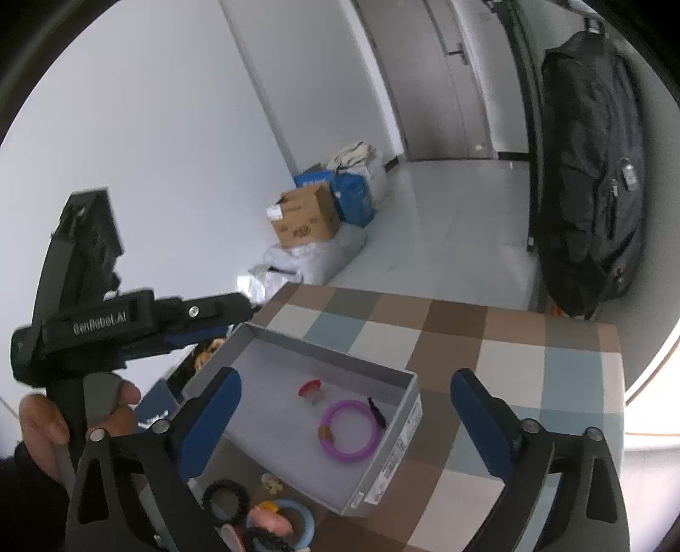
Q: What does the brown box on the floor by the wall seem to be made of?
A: It seems to be made of cardboard.
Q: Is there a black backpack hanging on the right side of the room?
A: Yes, there is.
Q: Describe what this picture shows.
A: A hand-held gripper is over a table with a checked cover, where a shallow open box and some colorful rings and small items sit, with a room and a door in the background.
Q: how far is it the box at x=383, y=467 to the spot at pixel x=218, y=285
Report lengths in centimeters. Roughly is fine.
A: 108
